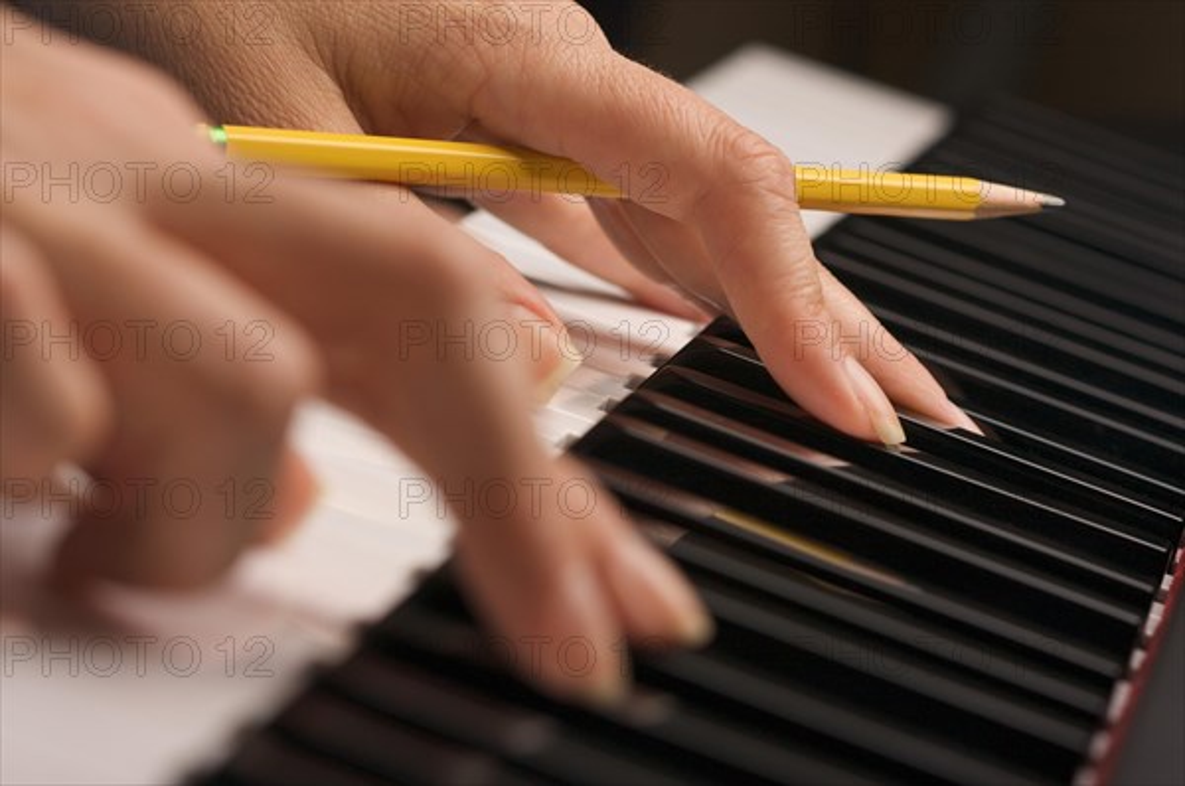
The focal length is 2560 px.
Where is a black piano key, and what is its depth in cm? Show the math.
Pixel: (879, 542)
Opposite edges: (591, 435), (1132, 636)
Span in the image = sqrt((1132 - 591)**2 + (636 - 435)**2) = 577 px
Actual span ~ 8.7 cm
Distance = focal length * actual span / span in the image = 2560 * 8.7 / 577 = 38.6 cm
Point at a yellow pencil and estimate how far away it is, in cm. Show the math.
Pixel: (577, 180)
Opposite edges: (204, 127), (1063, 204)
Span in the image = sqrt((1063 - 204)**2 + (204 - 127)**2) = 862 px
Actual span ~ 15.7 cm
Distance = focal length * actual span / span in the image = 2560 * 15.7 / 862 = 46.6 cm
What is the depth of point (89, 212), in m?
0.300
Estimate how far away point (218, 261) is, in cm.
29.9
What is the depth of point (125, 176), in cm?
30.2
